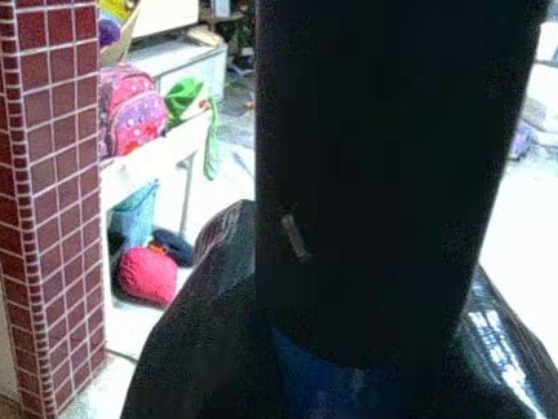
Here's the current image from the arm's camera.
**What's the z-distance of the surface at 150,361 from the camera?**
6.1 centimetres.

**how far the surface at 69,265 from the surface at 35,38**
37.6 centimetres.

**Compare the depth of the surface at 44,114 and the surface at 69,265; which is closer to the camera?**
The surface at 44,114.

